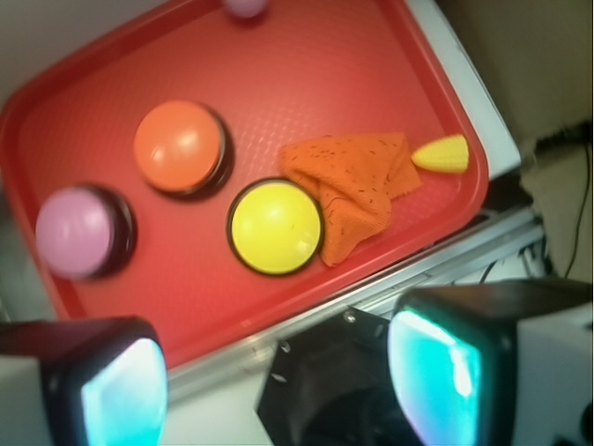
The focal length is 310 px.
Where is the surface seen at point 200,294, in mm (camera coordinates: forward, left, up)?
(274, 73, -60)

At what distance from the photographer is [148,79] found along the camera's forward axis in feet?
0.917

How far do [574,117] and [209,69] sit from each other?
1.042ft

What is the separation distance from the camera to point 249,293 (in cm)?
27.4

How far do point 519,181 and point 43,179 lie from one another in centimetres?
45.5

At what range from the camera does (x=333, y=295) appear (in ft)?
0.868

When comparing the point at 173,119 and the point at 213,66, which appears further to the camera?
the point at 213,66

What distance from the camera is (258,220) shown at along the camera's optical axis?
0.790 ft

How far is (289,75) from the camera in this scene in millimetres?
278

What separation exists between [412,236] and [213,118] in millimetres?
195

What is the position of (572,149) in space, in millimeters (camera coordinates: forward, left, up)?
(268, -282, 76)

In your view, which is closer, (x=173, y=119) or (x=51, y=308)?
(x=173, y=119)

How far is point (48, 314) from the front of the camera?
278 millimetres

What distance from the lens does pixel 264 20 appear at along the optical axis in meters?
0.279

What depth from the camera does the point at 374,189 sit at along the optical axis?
242mm

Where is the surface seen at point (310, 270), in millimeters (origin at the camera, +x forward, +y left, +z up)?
(271, -25, -38)

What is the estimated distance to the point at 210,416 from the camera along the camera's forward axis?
0.271 metres

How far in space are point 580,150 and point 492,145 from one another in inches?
3.49

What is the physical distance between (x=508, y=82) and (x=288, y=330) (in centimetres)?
30.5

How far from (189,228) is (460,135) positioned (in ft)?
0.839
